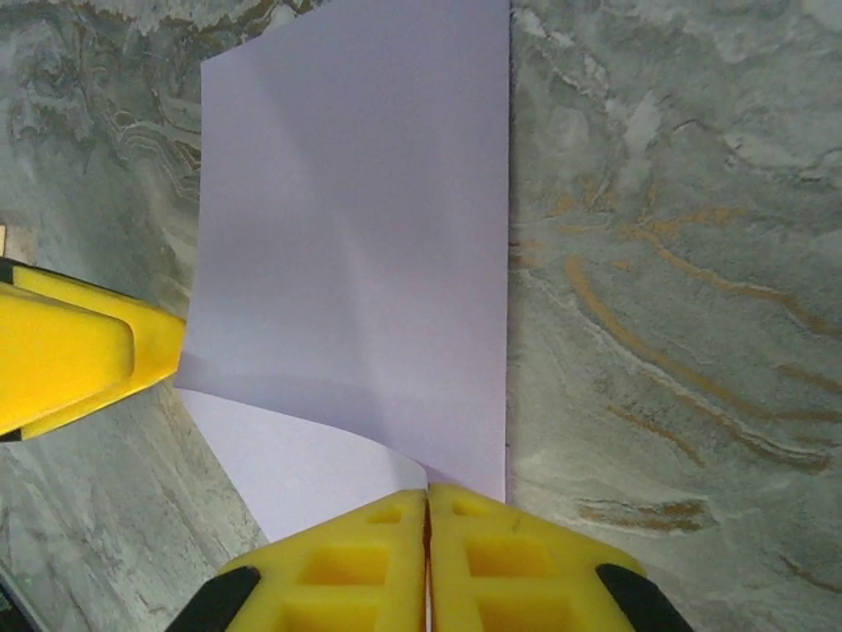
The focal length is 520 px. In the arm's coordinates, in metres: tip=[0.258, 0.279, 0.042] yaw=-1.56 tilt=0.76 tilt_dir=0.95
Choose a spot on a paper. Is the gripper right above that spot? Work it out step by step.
Paper: pixel (349, 302)
Going straight down, the gripper lands at: (496, 474)
Error right in the picture ≈ -0.041 m
Error up in the picture ≈ 0.038 m
Picture right, in the arm's axes = (cos(yaw), sin(yaw)) = (cos(-1.56), sin(-1.56)) = (0.011, -1.000)
Picture up, in the arm's axes = (-sin(yaw), cos(yaw)) = (1.000, 0.011)
Move = error right × picture right + error up × picture up = -0.041 × (0.011, -1.000) + 0.038 × (1.000, 0.011) = (0.038, 0.041) m
Target = tip + move = (0.258, 0.279) + (0.038, 0.041) = (0.296, 0.320) m
Length of the move = √(0.038² + 0.041²) = 0.056 m
Lined up (within 0.02 m)? 0.056 ≥ 0.02, so no
